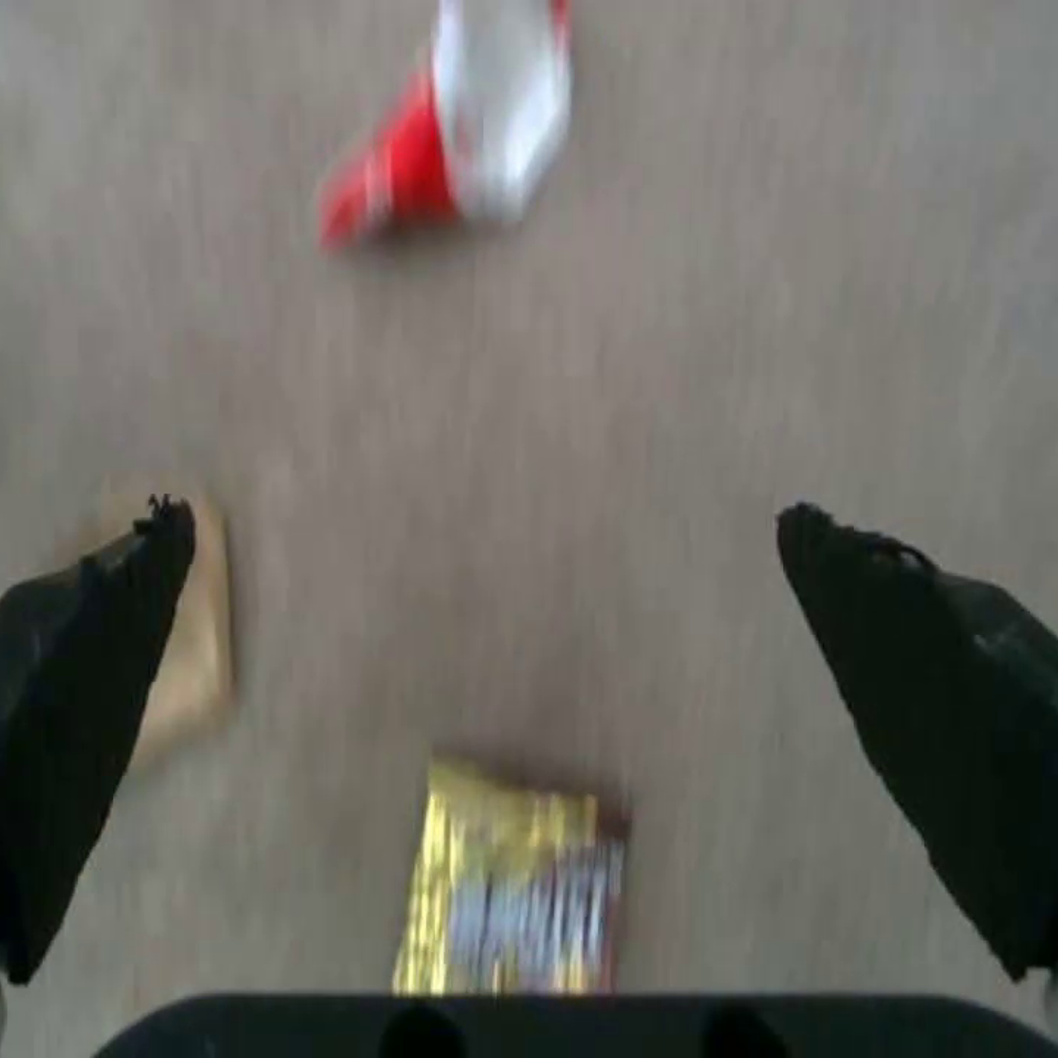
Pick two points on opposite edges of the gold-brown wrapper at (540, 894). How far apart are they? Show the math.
Real span ≈ 7.1 cm
Opposite edges: (413, 872), (616, 908)
Span in pixels = sqrt((616 - 413)^2 + (908 - 872)^2) = 206 px
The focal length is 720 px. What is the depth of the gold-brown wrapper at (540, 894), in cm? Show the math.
Distance = focal length * real span / span in pixels = 720 * 7.1 / 206 = 24.8 cm
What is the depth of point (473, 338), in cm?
34.0
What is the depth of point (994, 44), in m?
0.331
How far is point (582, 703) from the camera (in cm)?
27.6
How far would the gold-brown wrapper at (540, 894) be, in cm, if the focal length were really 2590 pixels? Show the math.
Distance = focal length * real span / span in pixels = 2590 * 7.1 / 206 = 89.3 cm
